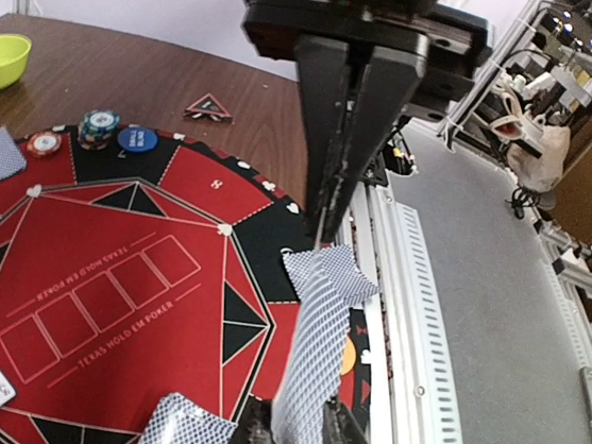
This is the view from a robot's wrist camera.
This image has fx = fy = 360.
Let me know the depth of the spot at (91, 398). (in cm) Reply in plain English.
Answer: The spot at (91, 398) is at a depth of 20.5 centimetres.
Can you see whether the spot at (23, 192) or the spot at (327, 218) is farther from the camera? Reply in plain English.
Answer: For the spot at (23, 192) versus the spot at (327, 218), the deeper object is the spot at (23, 192).
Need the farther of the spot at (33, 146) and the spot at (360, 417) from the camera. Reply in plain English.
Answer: Of the pair the spot at (33, 146) and the spot at (360, 417), the one farther out is the spot at (33, 146).
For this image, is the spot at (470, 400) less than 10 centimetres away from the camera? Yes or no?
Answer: no
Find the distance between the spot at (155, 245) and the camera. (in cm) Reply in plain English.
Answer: The depth of the spot at (155, 245) is 31.2 centimetres.
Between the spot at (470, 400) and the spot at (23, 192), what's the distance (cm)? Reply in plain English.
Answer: The distance separating the spot at (470, 400) and the spot at (23, 192) is roughly 51.1 centimetres.
